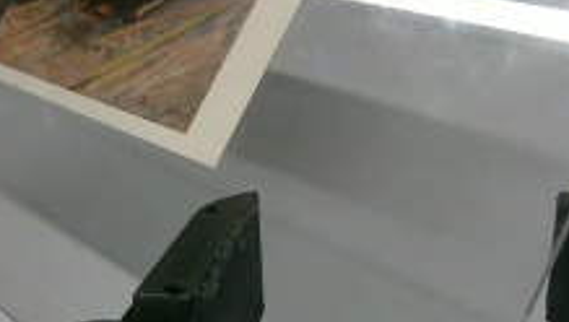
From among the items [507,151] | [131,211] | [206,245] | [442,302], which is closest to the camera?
[206,245]

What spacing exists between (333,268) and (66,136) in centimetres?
16.1

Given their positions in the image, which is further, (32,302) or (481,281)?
(32,302)

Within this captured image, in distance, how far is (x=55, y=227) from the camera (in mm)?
243

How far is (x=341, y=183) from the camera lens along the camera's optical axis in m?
0.215

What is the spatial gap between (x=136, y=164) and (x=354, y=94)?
3.92 inches

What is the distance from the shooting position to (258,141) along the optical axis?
0.244 m

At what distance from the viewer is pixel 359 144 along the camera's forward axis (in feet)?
0.737

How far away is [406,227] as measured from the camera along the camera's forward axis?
0.632ft

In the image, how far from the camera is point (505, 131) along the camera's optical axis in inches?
8.11

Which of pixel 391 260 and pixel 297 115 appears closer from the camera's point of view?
pixel 391 260

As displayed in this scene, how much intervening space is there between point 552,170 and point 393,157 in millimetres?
58

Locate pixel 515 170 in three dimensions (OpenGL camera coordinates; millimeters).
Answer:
(83, -3, -194)

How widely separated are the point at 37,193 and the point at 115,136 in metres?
0.041

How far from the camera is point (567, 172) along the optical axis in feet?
0.612

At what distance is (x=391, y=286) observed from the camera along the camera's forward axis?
7.03 inches

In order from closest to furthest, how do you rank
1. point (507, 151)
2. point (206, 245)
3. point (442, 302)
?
point (206, 245) < point (442, 302) < point (507, 151)

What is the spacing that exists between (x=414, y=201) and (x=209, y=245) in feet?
0.417

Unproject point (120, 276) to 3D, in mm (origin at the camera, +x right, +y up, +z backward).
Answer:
(-59, -43, -214)

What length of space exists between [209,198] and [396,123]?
8.1 centimetres

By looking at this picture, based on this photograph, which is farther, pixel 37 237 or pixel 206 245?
pixel 37 237

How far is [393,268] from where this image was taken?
18.3cm

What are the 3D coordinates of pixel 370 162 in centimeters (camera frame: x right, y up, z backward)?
(3.4, -0.1, -21.7)
